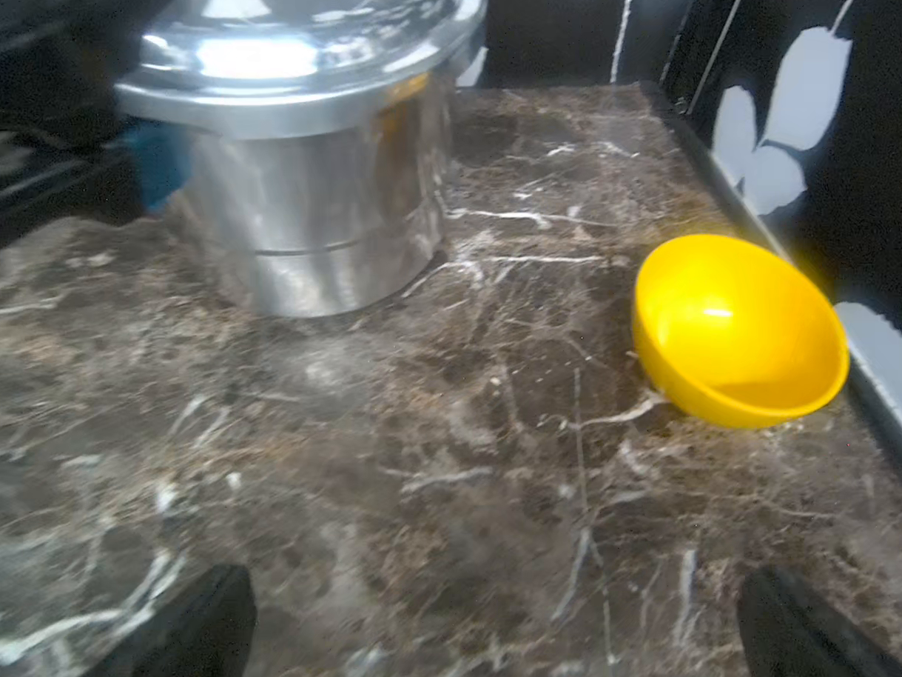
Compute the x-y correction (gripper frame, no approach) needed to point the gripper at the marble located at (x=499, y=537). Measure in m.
Move 0.004 m to the right and 0.119 m down.
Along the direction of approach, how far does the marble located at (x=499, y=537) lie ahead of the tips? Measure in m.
The marble located at (x=499, y=537) is 0.109 m ahead.
